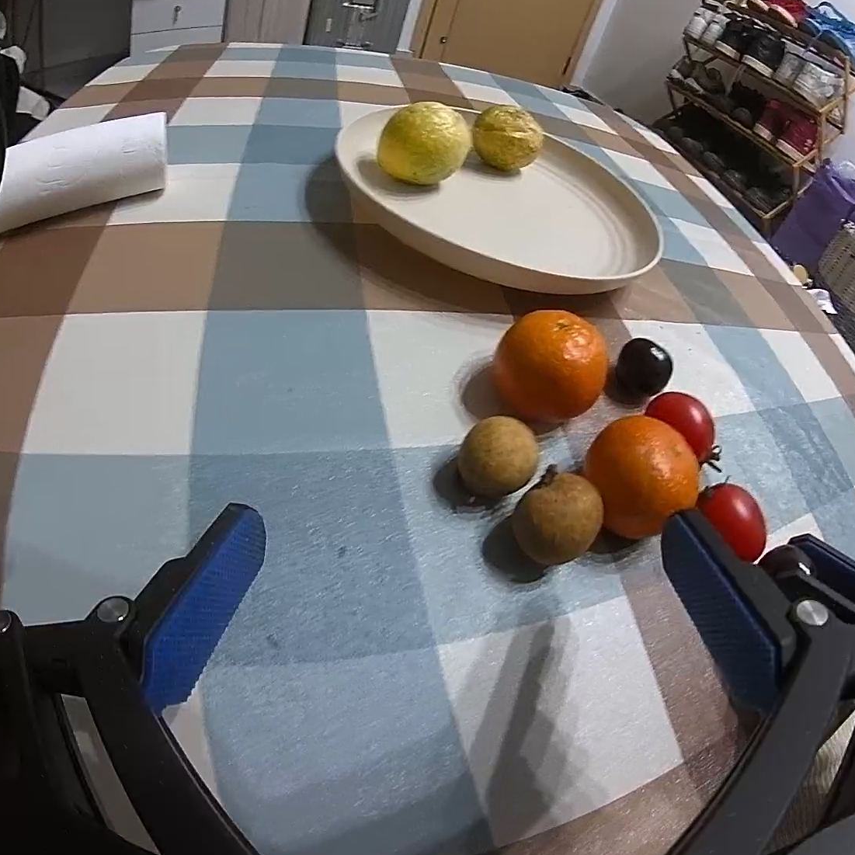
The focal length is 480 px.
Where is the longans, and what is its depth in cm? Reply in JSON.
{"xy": [557, 517], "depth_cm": 12.9}
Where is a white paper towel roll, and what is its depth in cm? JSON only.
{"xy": [80, 171], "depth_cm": 16.3}
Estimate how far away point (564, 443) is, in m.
0.177
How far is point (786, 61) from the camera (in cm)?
103.7
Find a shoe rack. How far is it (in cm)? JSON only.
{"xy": [771, 93], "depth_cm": 121.4}
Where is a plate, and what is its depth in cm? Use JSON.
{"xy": [554, 233], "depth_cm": 27.3}
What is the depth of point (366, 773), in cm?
8.7
